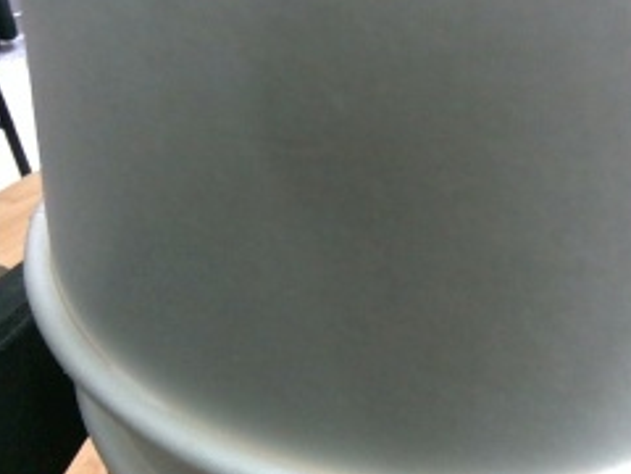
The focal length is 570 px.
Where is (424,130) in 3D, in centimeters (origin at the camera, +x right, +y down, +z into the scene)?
(0.8, -0.7, 3.9)

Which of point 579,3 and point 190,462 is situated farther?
point 190,462

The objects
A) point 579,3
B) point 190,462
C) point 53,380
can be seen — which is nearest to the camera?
point 579,3

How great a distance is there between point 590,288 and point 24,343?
0.066 meters

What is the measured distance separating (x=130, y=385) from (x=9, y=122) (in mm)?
1102

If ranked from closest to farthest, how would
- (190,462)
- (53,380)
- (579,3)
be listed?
(579,3) → (190,462) → (53,380)

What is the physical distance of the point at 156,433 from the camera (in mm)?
57

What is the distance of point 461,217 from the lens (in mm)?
41

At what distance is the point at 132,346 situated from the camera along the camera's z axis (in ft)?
0.190

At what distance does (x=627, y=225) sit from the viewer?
0.136 ft

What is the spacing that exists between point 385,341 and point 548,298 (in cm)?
1.3

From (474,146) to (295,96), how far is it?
13mm

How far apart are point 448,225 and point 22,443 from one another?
0.064 meters

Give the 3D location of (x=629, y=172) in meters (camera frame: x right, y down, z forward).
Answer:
(0.022, -0.005, 0.040)

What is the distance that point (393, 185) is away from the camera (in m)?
0.041

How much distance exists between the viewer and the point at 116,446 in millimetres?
66

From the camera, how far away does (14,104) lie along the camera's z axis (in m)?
1.903

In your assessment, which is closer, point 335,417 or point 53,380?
point 335,417

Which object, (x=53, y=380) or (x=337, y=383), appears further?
(x=53, y=380)

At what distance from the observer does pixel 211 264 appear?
4.9cm

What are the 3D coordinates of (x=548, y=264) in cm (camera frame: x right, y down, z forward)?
(1.8, 0.2, 4.3)

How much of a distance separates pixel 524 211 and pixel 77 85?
0.127 ft

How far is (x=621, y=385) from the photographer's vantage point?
49mm
